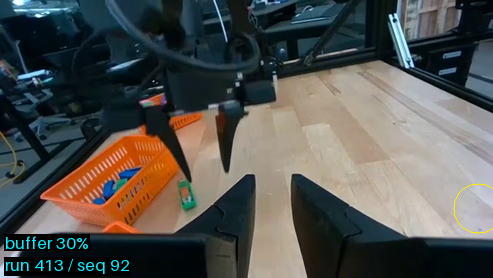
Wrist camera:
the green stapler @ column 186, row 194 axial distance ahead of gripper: 18.6 centimeters
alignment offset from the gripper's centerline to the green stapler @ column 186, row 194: left by 9.2 centimeters and down by 12.0 centimeters
